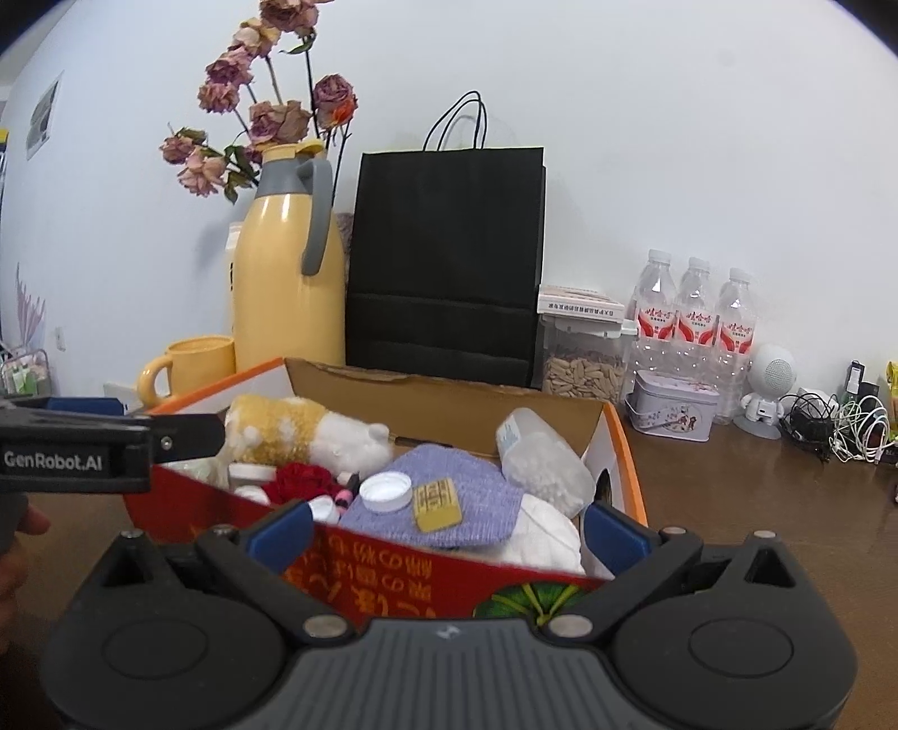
spatial distance the white cap located at column 386, row 492 to the small yellow block located at column 438, row 503: 1.7 inches
the small yellow block width, estimated: 0.9 inches
the white cap breadth: 1.2 inches
the seed jar depth (from camera): 18.7 inches
farthest of the red cardboard box and the small yellow block: the small yellow block
